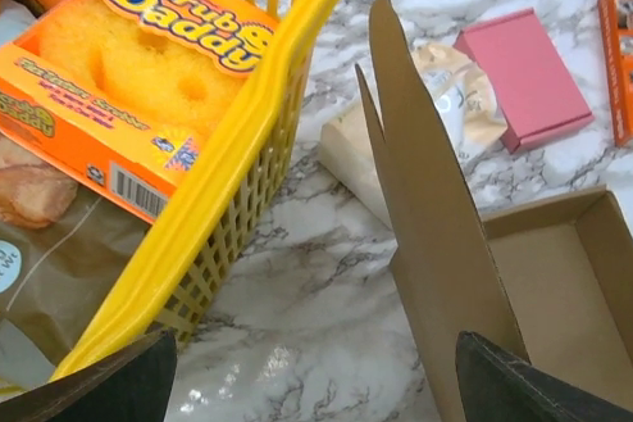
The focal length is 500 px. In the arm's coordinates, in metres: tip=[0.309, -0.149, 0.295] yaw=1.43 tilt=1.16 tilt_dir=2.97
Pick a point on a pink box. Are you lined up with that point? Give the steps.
Pink box: at (541, 100)
Spot straight below the gripper: (307, 395)
Offset right in the image ≈ 0.213 m
Offset up in the image ≈ 0.265 m
Image right, in the arm's axes = (cos(yaw), sin(yaw)) = (cos(1.43), sin(1.43)) = (0.140, 0.990)
Image up, in the arm's axes = (-sin(yaw), cos(yaw)) = (-0.990, 0.140)
Move = offset right * image right + offset up * image up = 0.213 * (0.140, 0.990) + 0.265 * (-0.990, 0.140) = (-0.233, 0.248) m
New position = tip + move = (0.309, -0.149) + (-0.233, 0.248) = (0.076, 0.099) m
Length of the move = sqrt((-0.233)^2 + 0.248^2) = 0.340 m
Lined up (within 0.02 m)? 0.340 >= 0.02, so no
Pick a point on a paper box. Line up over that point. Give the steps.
Paper box: at (546, 278)
Spot straight below the gripper: (307, 395)
Offset right in the image ≈ 0.214 m
Offset up in the image ≈ 0.102 m
Image right, in the arm's axes = (cos(yaw), sin(yaw)) = (cos(1.43), sin(1.43)) = (0.140, 0.990)
Image up, in the arm's axes = (-sin(yaw), cos(yaw)) = (-0.990, 0.140)
Move = offset right * image right + offset up * image up = 0.214 * (0.140, 0.990) + 0.102 * (-0.990, 0.140) = (-0.071, 0.226) m
New position = tip + move = (0.309, -0.149) + (-0.071, 0.226) = (0.238, 0.077) m
Length of the move = sqrt((-0.071)^2 + 0.226^2) = 0.237 m
Lined up to begin with (within 0.02 m)? 0.237 >= 0.02, so no
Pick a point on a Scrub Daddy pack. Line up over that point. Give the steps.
Scrub Daddy pack: at (117, 87)
Spot straight below the gripper: (307, 395)
Offset right in the image ≈ -0.093 m
Offset up in the image ≈ 0.129 m
Image right, in the arm's axes = (cos(yaw), sin(yaw)) = (cos(1.43), sin(1.43)) = (0.140, 0.990)
Image up, in the arm's axes = (-sin(yaw), cos(yaw)) = (-0.990, 0.140)
Move = offset right * image right + offset up * image up = -0.093 * (0.140, 0.990) + 0.129 * (-0.990, 0.140) = (-0.141, -0.074) m
New position = tip + move = (0.309, -0.149) + (-0.141, -0.074) = (0.168, -0.223) m
Length of the move = sqrt((-0.141)^2 + (-0.074)^2) = 0.159 m
Lined up to begin with (within 0.02 m)? 0.159 >= 0.02, so no
